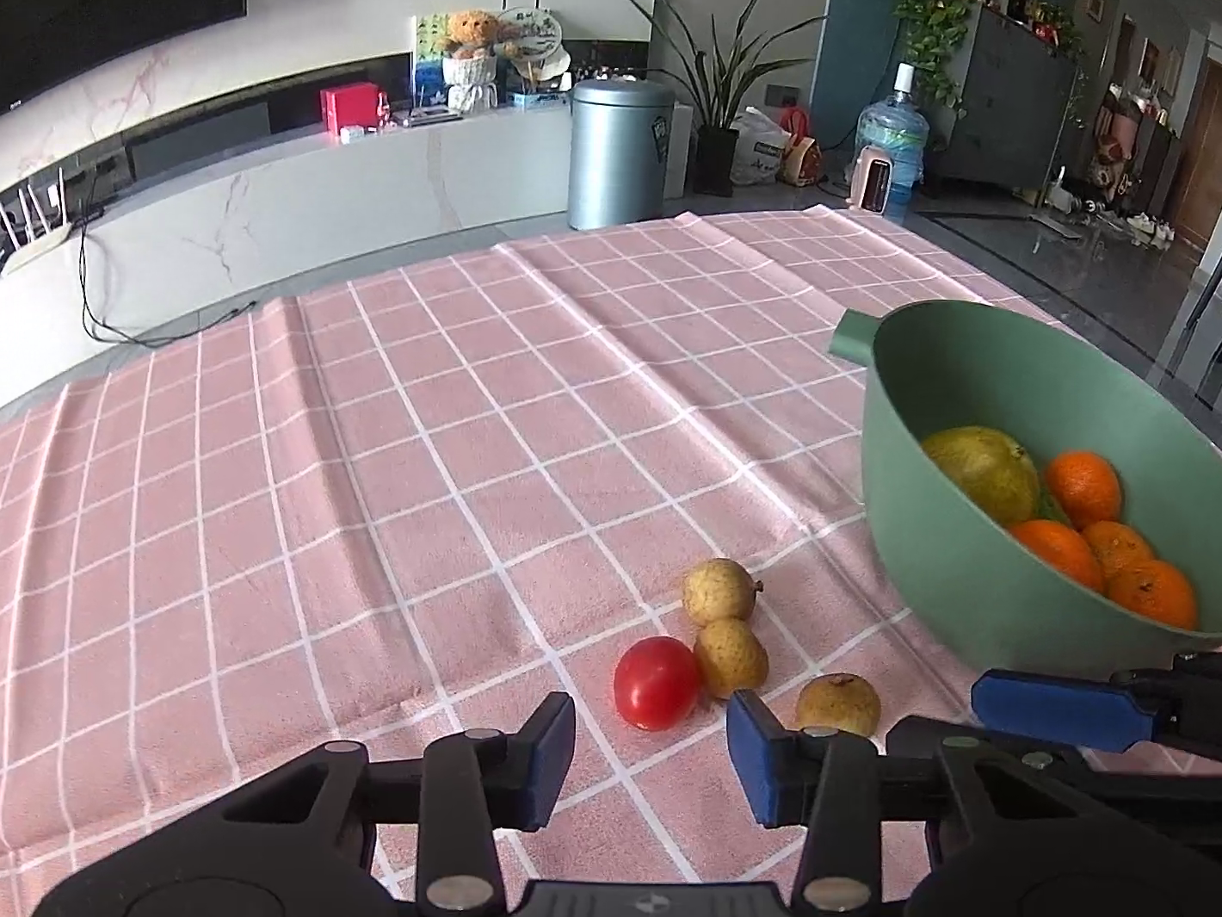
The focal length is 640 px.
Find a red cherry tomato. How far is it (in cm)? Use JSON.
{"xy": [656, 695], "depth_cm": 18.6}
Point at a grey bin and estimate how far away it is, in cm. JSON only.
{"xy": [619, 151], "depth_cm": 130.8}
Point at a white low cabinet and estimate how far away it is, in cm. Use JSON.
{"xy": [302, 210], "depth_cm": 117.6}
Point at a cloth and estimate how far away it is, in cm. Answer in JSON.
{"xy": [388, 460], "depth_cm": 27.3}
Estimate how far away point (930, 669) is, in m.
0.221
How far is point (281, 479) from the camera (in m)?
0.258
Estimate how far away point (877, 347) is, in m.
0.221
